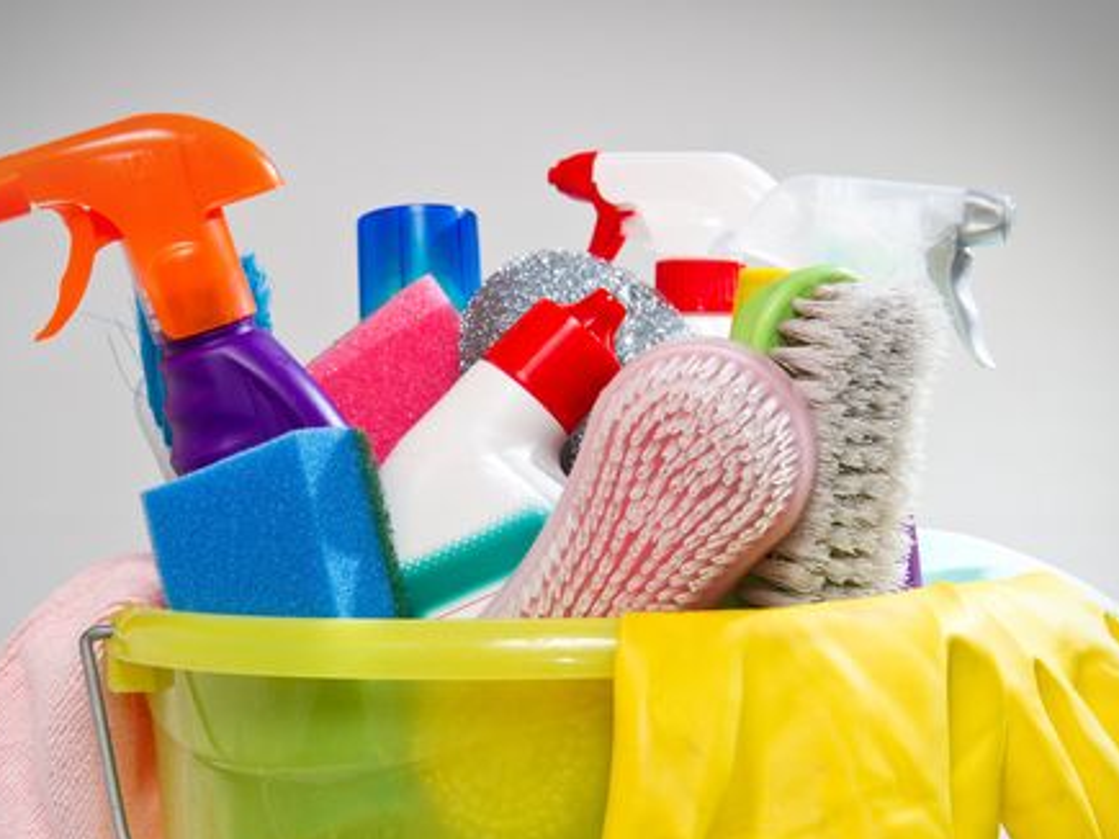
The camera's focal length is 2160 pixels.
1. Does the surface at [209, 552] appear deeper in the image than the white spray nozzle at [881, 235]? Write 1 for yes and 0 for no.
0
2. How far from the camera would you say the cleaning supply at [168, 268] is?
Close to 25.6 inches.
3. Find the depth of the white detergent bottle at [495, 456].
About 25.2 inches from the camera.
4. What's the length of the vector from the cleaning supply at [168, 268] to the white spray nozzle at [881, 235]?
Close to 9.4 inches.
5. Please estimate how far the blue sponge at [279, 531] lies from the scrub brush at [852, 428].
It's about 6.3 inches.
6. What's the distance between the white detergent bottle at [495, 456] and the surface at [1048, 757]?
About 7.1 inches, straight-line.
